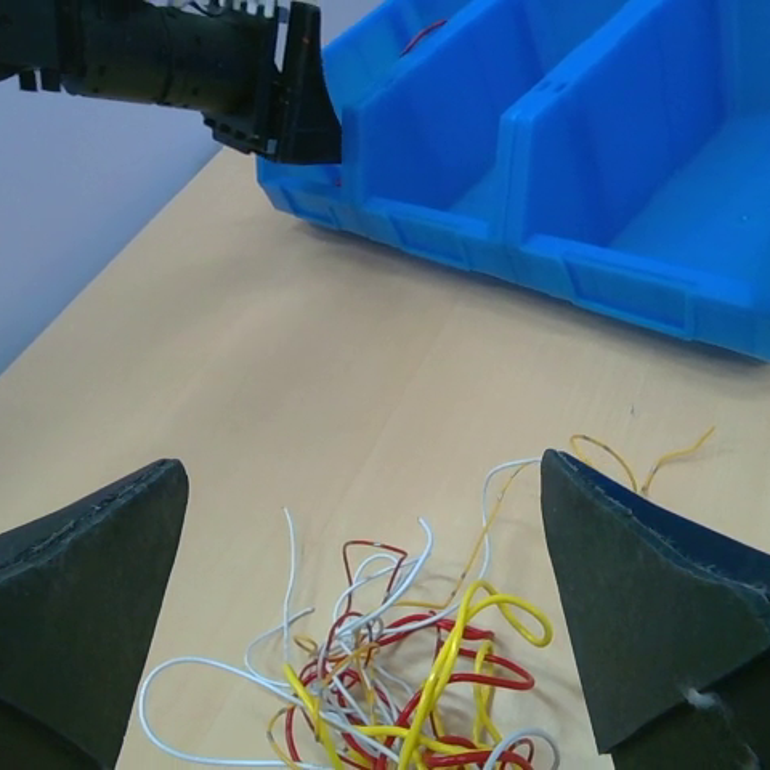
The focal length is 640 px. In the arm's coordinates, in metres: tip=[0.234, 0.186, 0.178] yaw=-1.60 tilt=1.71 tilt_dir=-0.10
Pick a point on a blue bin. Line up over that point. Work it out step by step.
Blue bin: pixel (671, 167)
Spot straight below the gripper: (525, 693)
Error right in the image ~ 0.159 m
Error up in the image ~ 0.313 m
Image right, in the arm's axes = (cos(yaw), sin(yaw)) = (cos(-1.60), sin(-1.60)) = (-0.029, -1.000)
Image up, in the arm's axes = (-sin(yaw), cos(yaw)) = (1.000, -0.029)
Move = error right * image right + error up * image up = 0.159 * (-0.029, -1.000) + 0.313 * (1.000, -0.029) = (0.308, -0.168) m
New position = tip + move = (0.234, 0.186) + (0.308, -0.168) = (0.542, 0.018) m
Length of the move = sqrt(0.308**2 + (-0.168)**2) = 0.351 m
Lined up before the move (within 0.02 m)? 0.351 >= 0.02, so no
